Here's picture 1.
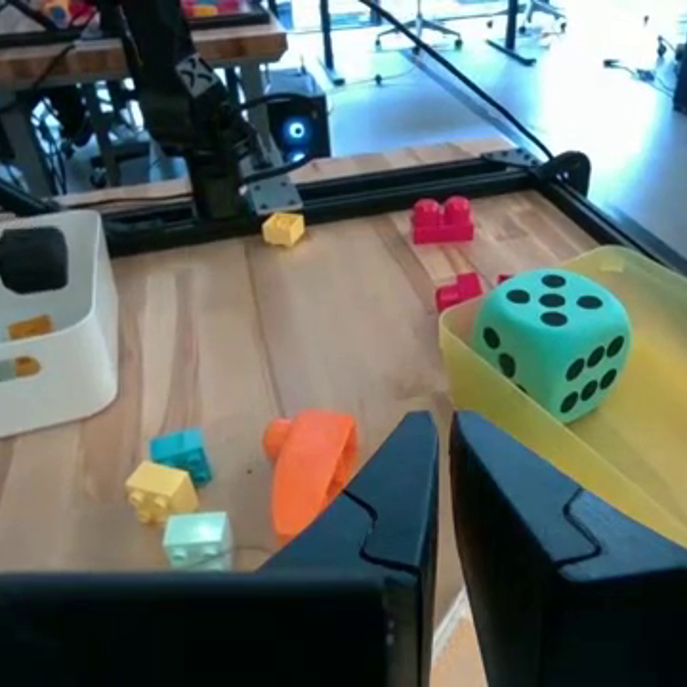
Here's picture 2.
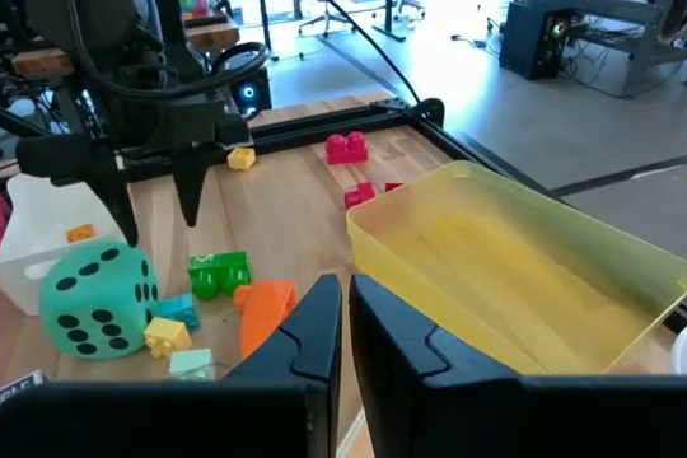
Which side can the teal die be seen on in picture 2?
left

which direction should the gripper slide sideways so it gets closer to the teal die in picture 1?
right

